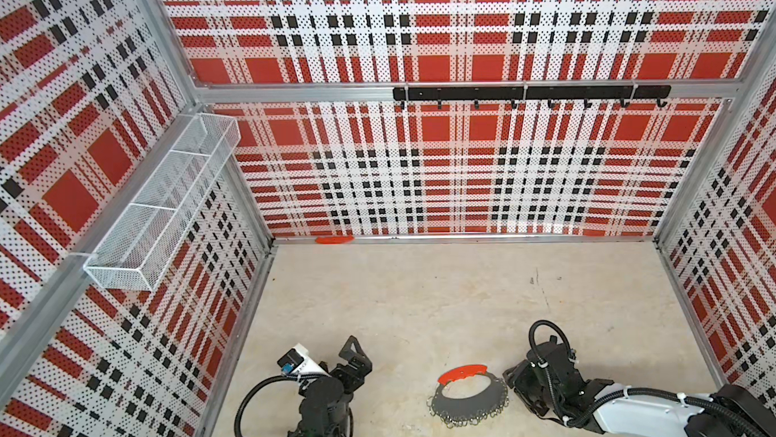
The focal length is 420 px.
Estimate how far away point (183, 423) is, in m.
0.90
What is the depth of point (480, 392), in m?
0.93
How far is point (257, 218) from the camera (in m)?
1.19
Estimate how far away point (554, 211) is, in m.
1.25
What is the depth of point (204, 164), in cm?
79.7
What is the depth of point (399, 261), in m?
1.21
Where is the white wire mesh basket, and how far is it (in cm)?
(159, 216), 75.9 cm
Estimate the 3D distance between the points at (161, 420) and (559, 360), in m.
0.78
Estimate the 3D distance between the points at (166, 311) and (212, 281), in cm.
17.9
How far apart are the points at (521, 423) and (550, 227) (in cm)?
63.4
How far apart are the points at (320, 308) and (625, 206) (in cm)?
90.7
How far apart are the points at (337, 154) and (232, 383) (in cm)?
61.0
